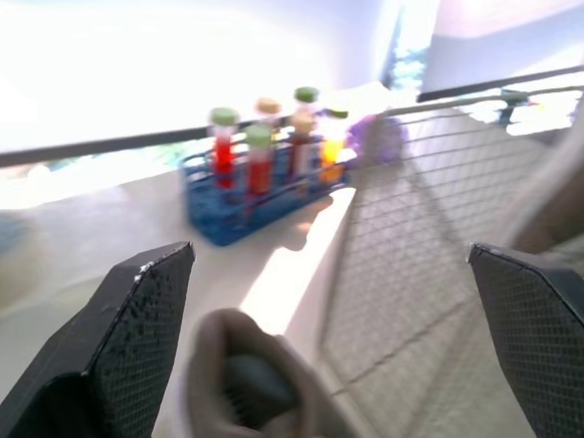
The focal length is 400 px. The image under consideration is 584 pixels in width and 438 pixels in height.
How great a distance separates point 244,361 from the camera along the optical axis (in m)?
0.251

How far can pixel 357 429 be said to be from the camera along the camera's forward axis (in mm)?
285

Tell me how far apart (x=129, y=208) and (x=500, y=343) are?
0.472m

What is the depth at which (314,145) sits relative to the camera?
51.7 cm

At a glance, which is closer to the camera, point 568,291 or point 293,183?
point 568,291

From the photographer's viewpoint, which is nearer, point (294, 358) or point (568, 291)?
point (568, 291)

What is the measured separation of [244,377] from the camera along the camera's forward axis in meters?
0.243

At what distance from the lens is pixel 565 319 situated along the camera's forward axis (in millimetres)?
65

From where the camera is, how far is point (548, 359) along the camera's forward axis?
0.229 feet

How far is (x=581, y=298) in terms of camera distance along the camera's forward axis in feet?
0.218

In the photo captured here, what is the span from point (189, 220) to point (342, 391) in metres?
0.275

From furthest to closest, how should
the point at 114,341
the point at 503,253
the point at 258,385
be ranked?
the point at 258,385, the point at 503,253, the point at 114,341

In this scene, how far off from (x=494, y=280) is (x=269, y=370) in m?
0.185

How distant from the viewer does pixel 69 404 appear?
2.19 inches

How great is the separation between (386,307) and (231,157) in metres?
0.260

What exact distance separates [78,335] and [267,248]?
1.357 ft

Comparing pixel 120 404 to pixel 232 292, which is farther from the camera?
pixel 232 292

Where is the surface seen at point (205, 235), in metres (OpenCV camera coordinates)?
(-0.102, 0.019, 0.473)

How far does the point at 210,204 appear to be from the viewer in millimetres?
475

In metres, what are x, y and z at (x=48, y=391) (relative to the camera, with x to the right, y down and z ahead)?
(-0.033, 0.024, 0.054)

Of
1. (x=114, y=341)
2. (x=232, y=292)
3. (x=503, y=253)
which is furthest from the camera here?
(x=232, y=292)

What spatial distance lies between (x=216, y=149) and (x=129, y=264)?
43.8 centimetres

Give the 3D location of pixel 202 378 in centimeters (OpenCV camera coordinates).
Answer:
(-5.3, 9.5, 23.6)
